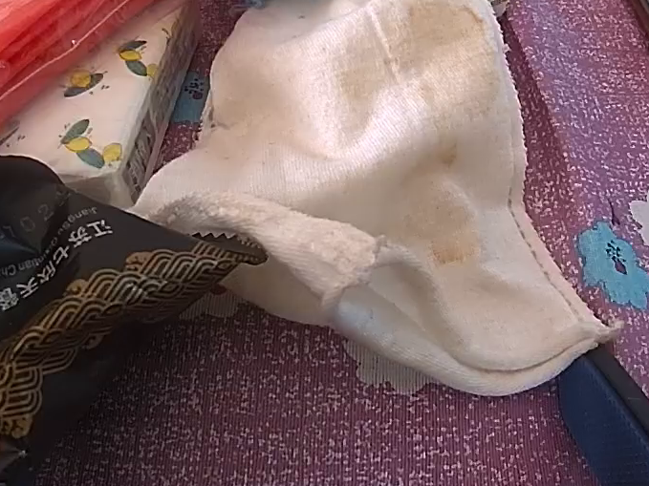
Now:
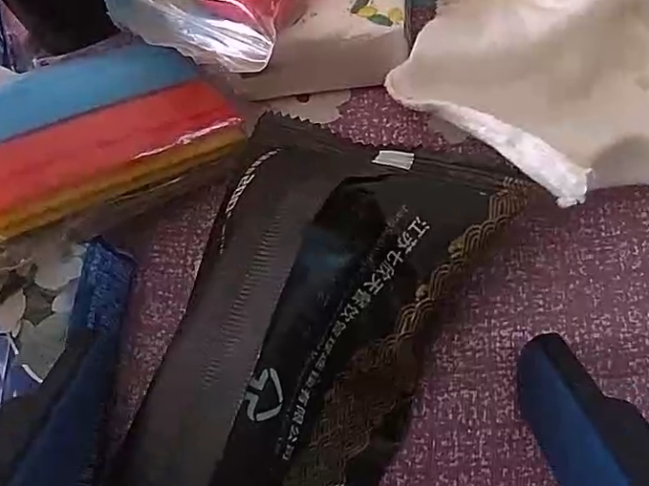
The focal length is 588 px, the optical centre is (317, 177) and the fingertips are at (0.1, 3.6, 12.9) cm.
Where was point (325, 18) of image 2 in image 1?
[33, 144]
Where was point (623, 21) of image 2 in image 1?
[426, 177]
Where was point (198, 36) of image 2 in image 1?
out of view
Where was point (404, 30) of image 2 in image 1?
[124, 171]
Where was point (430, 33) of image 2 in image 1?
[168, 176]
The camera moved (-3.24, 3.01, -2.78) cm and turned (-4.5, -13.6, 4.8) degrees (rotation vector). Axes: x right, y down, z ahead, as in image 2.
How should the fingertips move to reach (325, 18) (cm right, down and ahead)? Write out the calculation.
Same point in image 1: (33, 144)
Lens distortion: too large to triangulate
Depth by eye ≈ 15.2 cm
Right of the camera = (x - centre x) * depth / focal length = (325 - 317) * 15.2 / 588 = 0.2 cm
Down from the camera = (y - centre y) * depth / focal length = (18 - 177) * 15.2 / 588 = -4.1 cm
From the fingertips = (right, down, depth) - fingertips = (0.2, -4.1, 15.2) - (0.1, 3.6, 12.9) = (0.1, -7.7, 2.3) cm
Is that point where the fingertips would close? no
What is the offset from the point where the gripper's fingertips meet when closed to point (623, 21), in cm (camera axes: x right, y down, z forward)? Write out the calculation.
Same point in image 1: (426, 177)
Lens distortion: too large to triangulate
Depth by eye ≈ 13.8 cm
Right of the camera ≈ 8.2 cm
Down from the camera ≈ -4.2 cm
From the fingertips = (right, down, depth) - fingertips = (8.2, -4.2, 13.8) - (0.1, 3.6, 12.9) = (8.1, -7.8, 0.9) cm
Is that point where the fingertips would close? no
